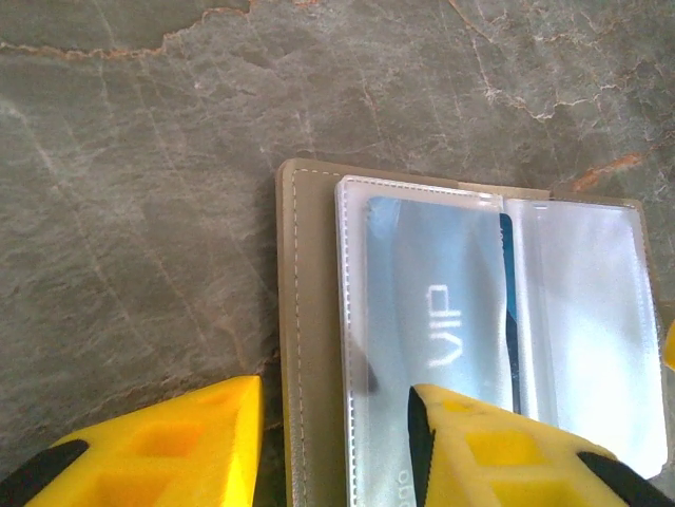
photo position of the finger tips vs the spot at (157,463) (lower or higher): higher
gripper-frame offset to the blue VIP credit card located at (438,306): 26mm to the right; 13mm up; 23mm forward
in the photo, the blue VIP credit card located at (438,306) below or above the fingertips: above
